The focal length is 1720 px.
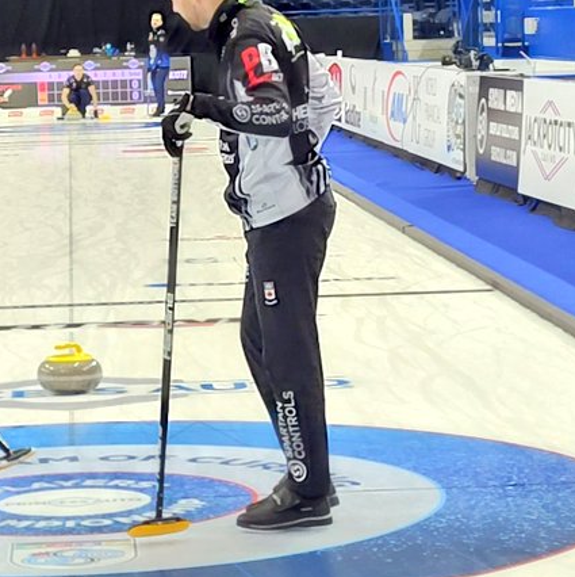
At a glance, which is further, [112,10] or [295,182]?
[112,10]

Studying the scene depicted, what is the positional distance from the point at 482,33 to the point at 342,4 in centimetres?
582

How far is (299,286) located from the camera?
17.2 feet

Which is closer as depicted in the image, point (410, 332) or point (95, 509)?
point (95, 509)

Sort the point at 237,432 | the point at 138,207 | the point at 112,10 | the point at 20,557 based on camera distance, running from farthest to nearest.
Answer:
1. the point at 112,10
2. the point at 138,207
3. the point at 237,432
4. the point at 20,557

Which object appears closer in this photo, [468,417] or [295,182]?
[295,182]

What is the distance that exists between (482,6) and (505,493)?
20.2 metres

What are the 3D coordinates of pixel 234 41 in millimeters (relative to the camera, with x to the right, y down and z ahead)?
(-155, -734, 5080)

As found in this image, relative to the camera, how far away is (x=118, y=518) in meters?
5.60

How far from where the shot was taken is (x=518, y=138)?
14.5m

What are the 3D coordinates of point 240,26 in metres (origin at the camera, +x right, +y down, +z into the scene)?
(-0.14, -0.78, 5.11)

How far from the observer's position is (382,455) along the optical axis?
6.49 meters

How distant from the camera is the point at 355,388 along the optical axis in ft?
25.4

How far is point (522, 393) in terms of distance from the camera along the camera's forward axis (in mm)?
7629

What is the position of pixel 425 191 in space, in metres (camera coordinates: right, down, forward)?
(1.28, -0.91, 16.15)

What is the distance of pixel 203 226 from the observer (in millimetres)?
13942

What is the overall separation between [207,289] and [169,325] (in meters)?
5.19

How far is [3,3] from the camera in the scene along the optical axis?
99.7 ft

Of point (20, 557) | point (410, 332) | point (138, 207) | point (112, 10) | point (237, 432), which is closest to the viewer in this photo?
point (20, 557)

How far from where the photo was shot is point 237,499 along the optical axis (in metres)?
5.85

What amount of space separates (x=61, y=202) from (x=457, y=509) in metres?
10.4

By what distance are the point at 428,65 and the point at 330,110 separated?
1362 centimetres

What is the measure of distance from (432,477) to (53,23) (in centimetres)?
2550
